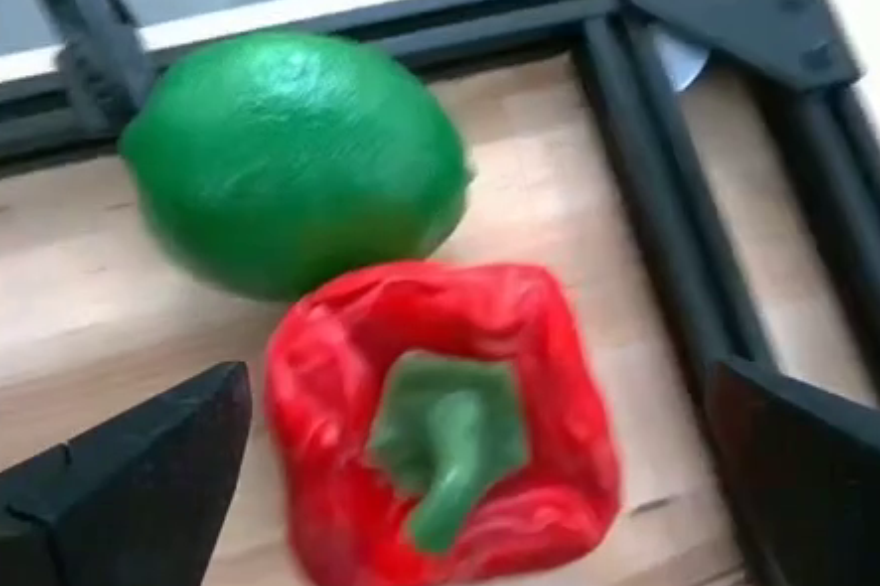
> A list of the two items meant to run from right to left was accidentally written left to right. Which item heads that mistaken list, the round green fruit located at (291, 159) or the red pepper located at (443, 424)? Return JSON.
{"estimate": "the round green fruit"}
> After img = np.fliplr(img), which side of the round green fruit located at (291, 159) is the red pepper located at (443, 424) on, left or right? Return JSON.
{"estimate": "left"}
